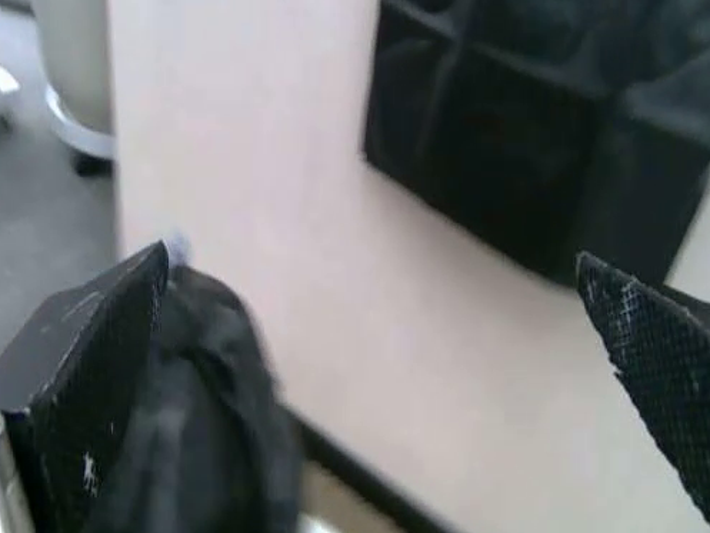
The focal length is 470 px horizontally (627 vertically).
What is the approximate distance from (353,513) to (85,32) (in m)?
0.87

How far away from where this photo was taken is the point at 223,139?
0.60 m

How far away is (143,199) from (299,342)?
30.9 cm

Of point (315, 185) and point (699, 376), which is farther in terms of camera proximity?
point (315, 185)

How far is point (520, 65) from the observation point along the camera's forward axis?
36.7 cm

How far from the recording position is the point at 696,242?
41.3 centimetres

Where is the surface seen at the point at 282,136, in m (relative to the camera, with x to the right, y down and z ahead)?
(-0.090, -0.120, 0.562)

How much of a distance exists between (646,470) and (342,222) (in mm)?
378

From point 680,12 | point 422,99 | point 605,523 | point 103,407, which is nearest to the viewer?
point 103,407

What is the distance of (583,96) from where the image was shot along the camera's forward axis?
34.7 centimetres

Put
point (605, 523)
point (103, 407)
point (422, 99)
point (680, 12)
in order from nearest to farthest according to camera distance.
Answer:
point (103, 407) → point (680, 12) → point (422, 99) → point (605, 523)

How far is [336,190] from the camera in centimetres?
55.5

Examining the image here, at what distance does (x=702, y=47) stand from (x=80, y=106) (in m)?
1.10

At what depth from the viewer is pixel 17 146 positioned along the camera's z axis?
1087 mm

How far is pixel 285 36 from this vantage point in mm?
515

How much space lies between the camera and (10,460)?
64mm

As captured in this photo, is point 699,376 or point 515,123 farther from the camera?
point 515,123

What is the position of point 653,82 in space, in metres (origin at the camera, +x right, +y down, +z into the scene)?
(0.208, -0.097, 0.336)

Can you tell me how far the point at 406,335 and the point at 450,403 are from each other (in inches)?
3.31

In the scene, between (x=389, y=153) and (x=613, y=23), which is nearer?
(x=613, y=23)

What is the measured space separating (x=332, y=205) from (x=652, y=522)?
432mm

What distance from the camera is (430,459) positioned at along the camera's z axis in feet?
2.07

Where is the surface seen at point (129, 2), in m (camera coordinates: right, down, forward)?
(-0.307, -0.270, 0.597)
